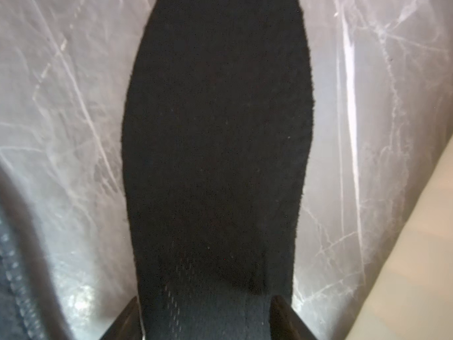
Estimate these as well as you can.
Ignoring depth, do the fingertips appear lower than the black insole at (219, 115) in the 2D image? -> Yes.
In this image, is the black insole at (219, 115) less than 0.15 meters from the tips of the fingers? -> Yes.
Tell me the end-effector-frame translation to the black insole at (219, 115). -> 0.004 meters right; 0.071 meters up; 0.029 meters forward.
